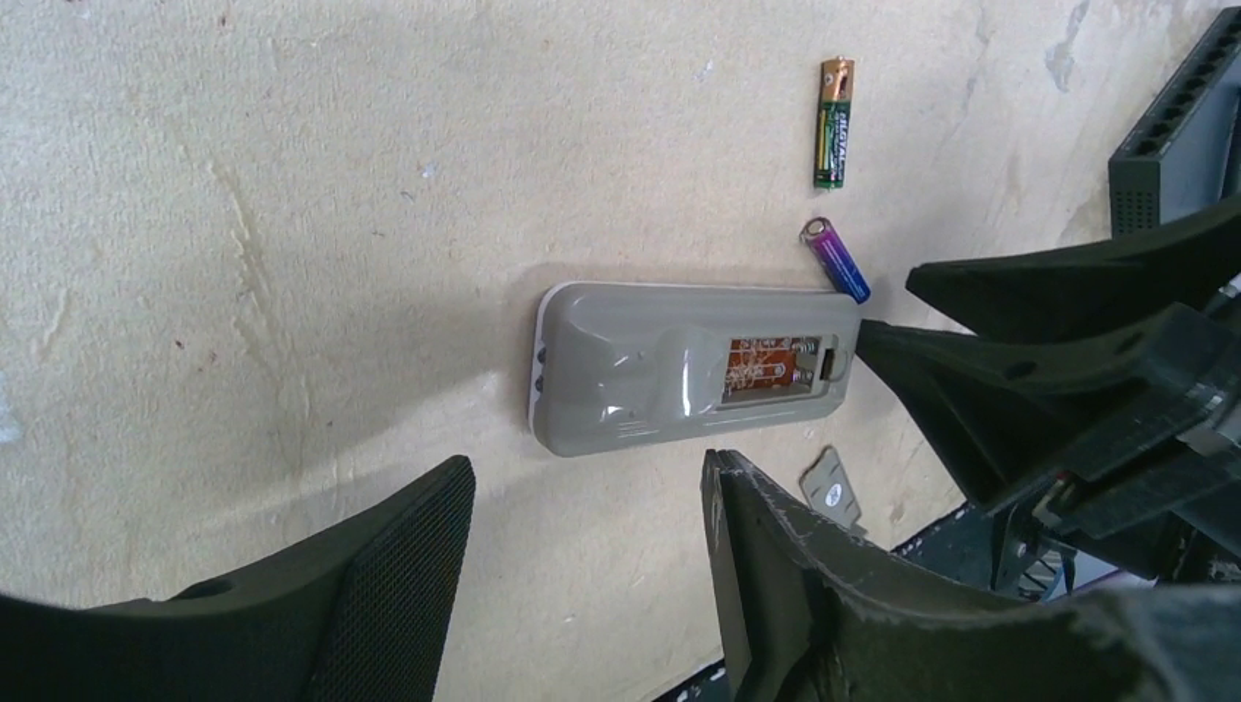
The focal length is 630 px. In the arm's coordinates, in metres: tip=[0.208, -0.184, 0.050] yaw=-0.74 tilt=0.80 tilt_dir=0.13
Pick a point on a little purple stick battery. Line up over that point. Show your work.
Little purple stick battery: at (820, 237)
Where the gripper would land: (539, 421)
Offset right in the picture: about 0.115 m
Offset up in the picture: about 0.046 m
Picture right, in the arm's axes = (cos(yaw), sin(yaw)) = (cos(-0.74), sin(-0.74)) = (0.738, -0.674)
Picture up, in the arm's axes = (-sin(yaw), cos(yaw)) = (0.674, 0.738)
Move = offset right * picture right + offset up * picture up = 0.115 * (0.738, -0.674) + 0.046 * (0.674, 0.738) = (0.116, -0.044) m
Goal = tip + move = (0.208, -0.184) + (0.116, -0.044) = (0.324, -0.228) m
Distance to move = sqrt(0.116^2 + (-0.044)^2) = 0.124 m
Lined up before moving (within 0.02 m)? 0.124 >= 0.02, so no
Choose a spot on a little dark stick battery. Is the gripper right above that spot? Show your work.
Little dark stick battery: at (837, 69)
Where the gripper would land: (539, 421)
Offset right in the picture: about 0.114 m
Offset up in the picture: about 0.102 m
Picture right, in the arm's axes = (cos(yaw), sin(yaw)) = (cos(-0.74), sin(-0.74)) = (0.738, -0.674)
Picture up, in the arm's axes = (-sin(yaw), cos(yaw)) = (0.674, 0.738)
Move = offset right * picture right + offset up * picture up = 0.114 * (0.738, -0.674) + 0.102 * (0.674, 0.738) = (0.153, -0.002) m
Goal = tip + move = (0.208, -0.184) + (0.153, -0.002) = (0.361, -0.186) m
Distance to move = sqrt(0.153^2 + (-0.002)^2) = 0.153 m
Lined up (within 0.02 m)? 0.153 >= 0.02, so no
